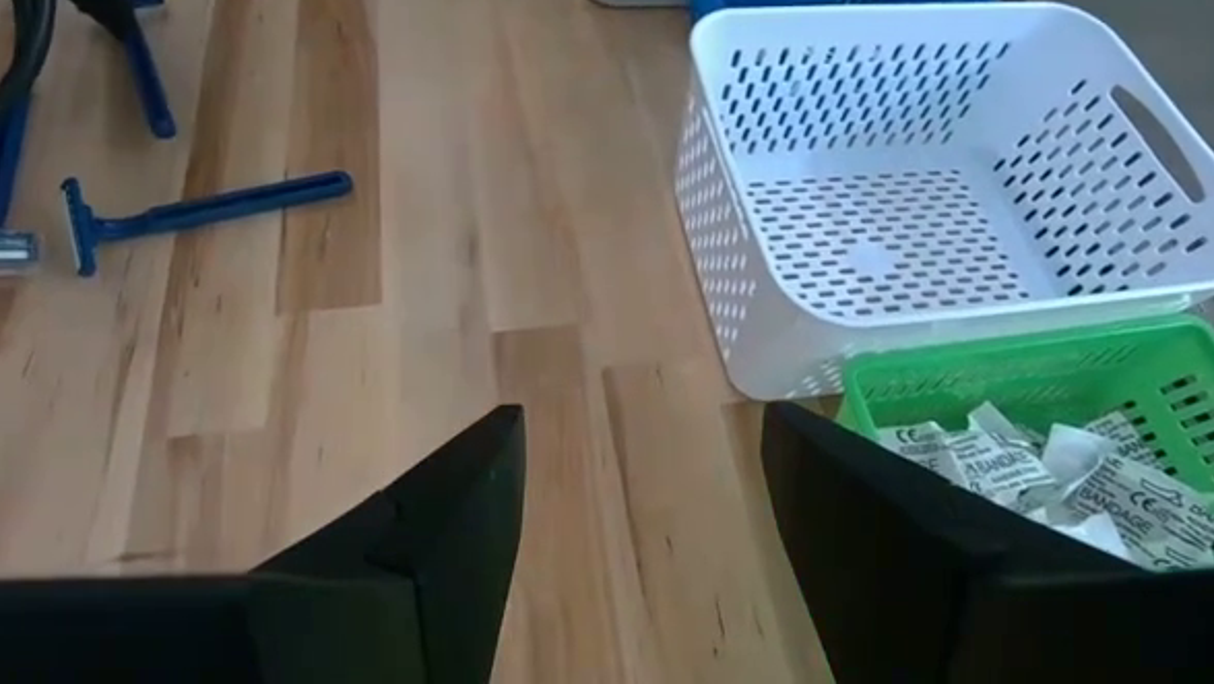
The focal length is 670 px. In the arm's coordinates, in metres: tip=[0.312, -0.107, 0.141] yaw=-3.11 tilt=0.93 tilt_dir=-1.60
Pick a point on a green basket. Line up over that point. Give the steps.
Green basket: at (1148, 370)
Going straight down, the gripper lands at: (584, 595)
Error right in the image ≈ 0.223 m
Error up in the image ≈ 0.079 m
Image right, in the arm's axes = (cos(yaw), sin(yaw)) = (cos(-3.11), sin(-3.11)) = (-1.000, -0.032)
Image up, in the arm's axes = (-sin(yaw), cos(yaw)) = (0.032, -1.000)
Move = error right × image right + error up × image up = 0.223 × (-1.000, -0.032) + 0.079 × (0.032, -1.000) = (-0.220, -0.086) m
New position = tip + move = (0.312, -0.107) + (-0.220, -0.086) = (0.092, -0.193) m
Distance to move = √((-0.220)² + (-0.086)²) = 0.236 m
Lined up to begin with (within 0.02 m)? 0.236 ≥ 0.02, so no
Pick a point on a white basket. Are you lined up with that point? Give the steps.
White basket: at (934, 199)
Going straight down, the gripper lands at: (584, 595)
Error right in the image ≈ 0.180 m
Error up in the image ≈ 0.190 m
Image right, in the arm's axes = (cos(yaw), sin(yaw)) = (cos(-3.11), sin(-3.11)) = (-1.000, -0.032)
Image up, in the arm's axes = (-sin(yaw), cos(yaw)) = (0.032, -1.000)
Move = error right × image right + error up × image up = 0.180 × (-1.000, -0.032) + 0.190 × (0.032, -1.000) = (-0.174, -0.196) m
New position = tip + move = (0.312, -0.107) + (-0.174, -0.196) = (0.138, -0.303) m
Distance to move = √((-0.174)² + (-0.196)²) = 0.262 m
Lined up (within 0.02 m)? 0.262 ≥ 0.02, so no
